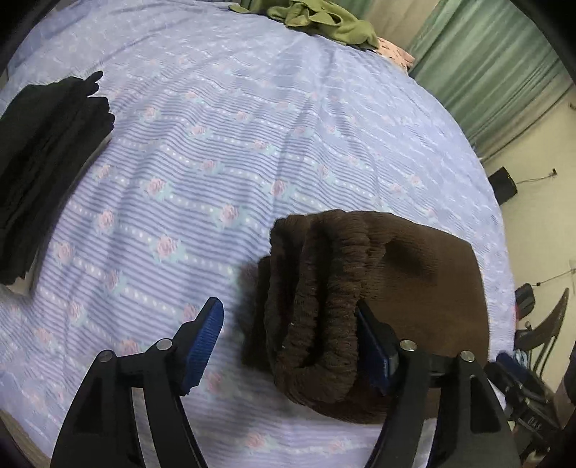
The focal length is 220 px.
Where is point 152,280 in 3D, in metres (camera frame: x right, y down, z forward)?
(-0.113, 0.031, 0.162)

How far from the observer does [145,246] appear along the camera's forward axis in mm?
169

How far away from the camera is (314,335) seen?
0.10 metres

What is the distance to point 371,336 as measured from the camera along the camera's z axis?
0.260ft

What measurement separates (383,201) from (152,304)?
287 mm

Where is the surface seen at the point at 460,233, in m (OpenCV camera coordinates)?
(0.346, -0.022, 0.337)

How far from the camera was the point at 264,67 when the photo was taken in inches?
12.31

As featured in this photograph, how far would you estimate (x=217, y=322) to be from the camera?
10.0cm

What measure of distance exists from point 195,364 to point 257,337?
10.7 centimetres

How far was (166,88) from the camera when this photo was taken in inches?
9.20

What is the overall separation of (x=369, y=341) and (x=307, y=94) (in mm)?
374

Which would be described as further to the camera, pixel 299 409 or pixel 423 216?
pixel 423 216

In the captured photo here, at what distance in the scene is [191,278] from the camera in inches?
6.82

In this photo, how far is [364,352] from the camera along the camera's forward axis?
8.2 cm

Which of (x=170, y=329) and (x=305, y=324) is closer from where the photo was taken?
(x=305, y=324)

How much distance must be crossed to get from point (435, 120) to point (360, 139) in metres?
0.59

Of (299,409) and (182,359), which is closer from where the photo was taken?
(182,359)
